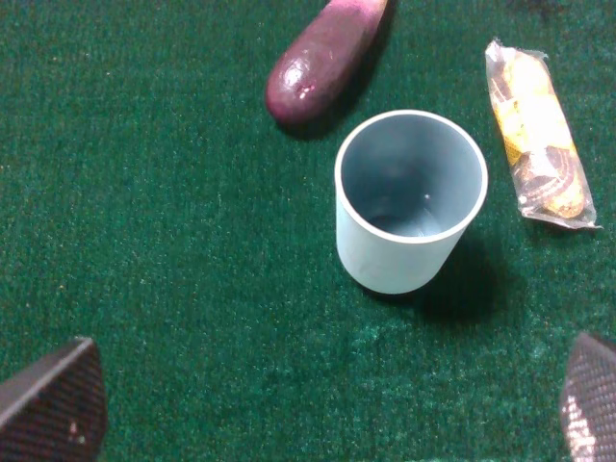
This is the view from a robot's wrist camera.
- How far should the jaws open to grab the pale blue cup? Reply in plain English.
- Around 70 millimeters, I'd say.
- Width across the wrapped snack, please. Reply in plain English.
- Approximately 41 millimeters.
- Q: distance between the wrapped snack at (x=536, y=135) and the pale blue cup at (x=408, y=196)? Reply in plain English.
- Best guess: 89 millimeters.
